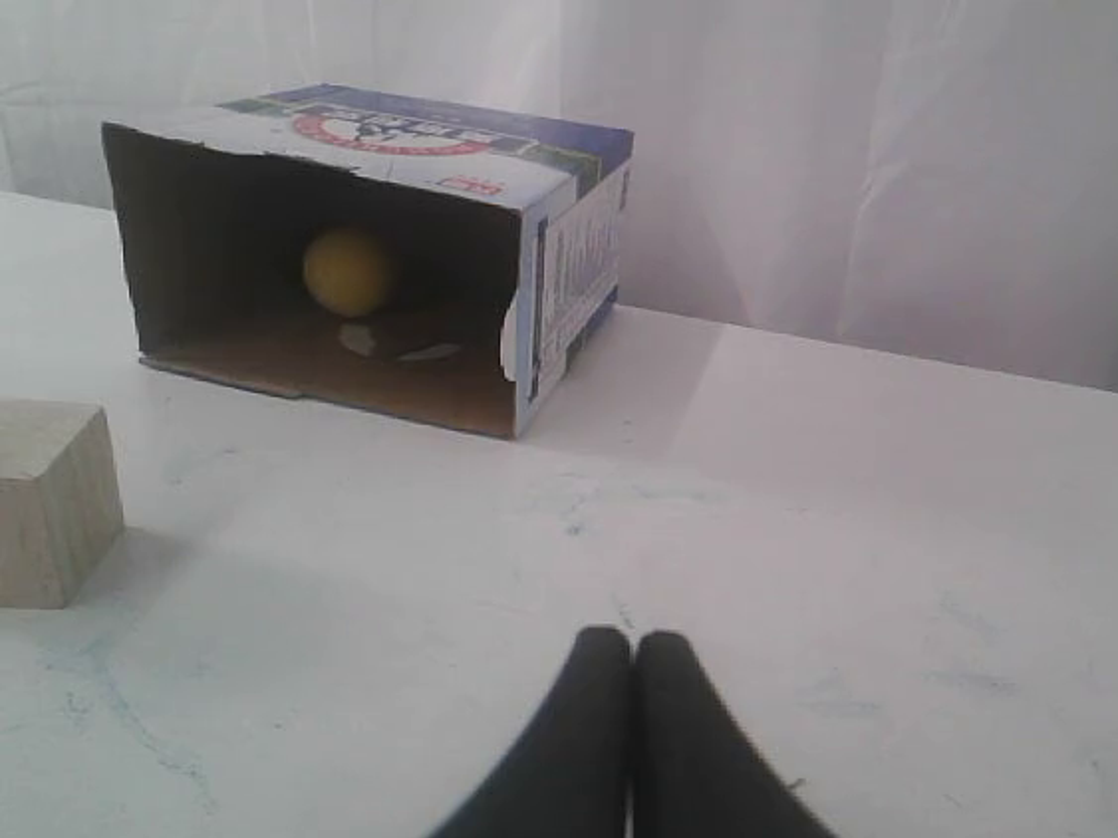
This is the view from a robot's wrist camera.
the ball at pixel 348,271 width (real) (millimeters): 60
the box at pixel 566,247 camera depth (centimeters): 57.3
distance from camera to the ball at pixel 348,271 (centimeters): 67.9
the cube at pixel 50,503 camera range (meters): 0.378
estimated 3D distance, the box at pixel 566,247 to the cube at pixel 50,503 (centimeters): 30.1
